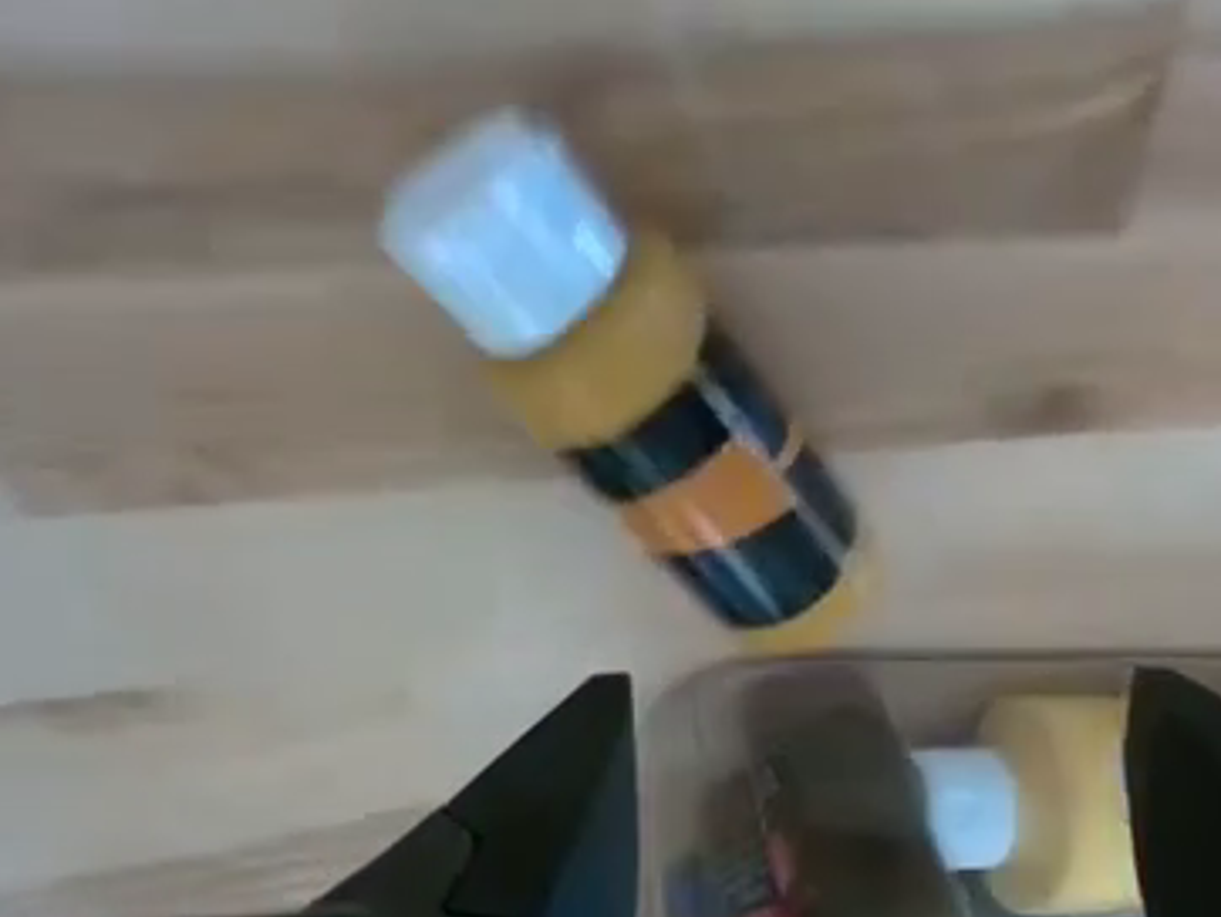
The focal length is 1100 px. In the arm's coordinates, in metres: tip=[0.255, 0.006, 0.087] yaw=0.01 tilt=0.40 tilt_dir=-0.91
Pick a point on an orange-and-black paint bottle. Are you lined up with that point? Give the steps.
Orange-and-black paint bottle: pixel (622, 379)
Spot straight below the gripper: (710, 354)
Error right in the picture ≈ -0.015 m
Error up in the picture ≈ 0.000 m
Picture right, in the arm's axes = (cos(yaw), sin(yaw)) = (cos(0.01), sin(0.01)) = (1.000, 0.010)
Picture up, in the arm's axes = (-sin(yaw), cos(yaw)) = (-0.010, 1.000)
Move = error right × picture right + error up × picture up = -0.015 × (1.000, 0.010) + 0.000 × (-0.010, 1.000) = (-0.015, 0.000) m
New position = tip + move = (0.255, 0.006) + (-0.015, 0.000) = (0.240, 0.006) m
Length of the move = √((-0.015)² + 0.000²) = 0.015 m
Lined up (within 0.02 m)? 0.015 < 0.02, so yes
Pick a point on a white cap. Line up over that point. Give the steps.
White cap: pixel (504, 234)
Spot straight below the gripper: (710, 354)
Error right in the picture ≈ -0.029 m
Error up in the picture ≈ 0.023 m
Picture right, in the arm's axes = (cos(yaw), sin(yaw)) = (cos(0.01), sin(0.01)) = (1.000, 0.010)
Picture up, in the arm's axes = (-sin(yaw), cos(yaw)) = (-0.010, 1.000)
Move = error right × picture right + error up × picture up = -0.029 × (1.000, 0.010) + 0.023 × (-0.010, 1.000) = (-0.029, 0.023) m
New position = tip + move = (0.255, 0.006) + (-0.029, 0.023) = (0.226, 0.029) m
Length of the move = √((-0.029)² + 0.023²) = 0.037 m
Lined up to begin with (within 0.02 m)? 0.037 ≥ 0.02, so no
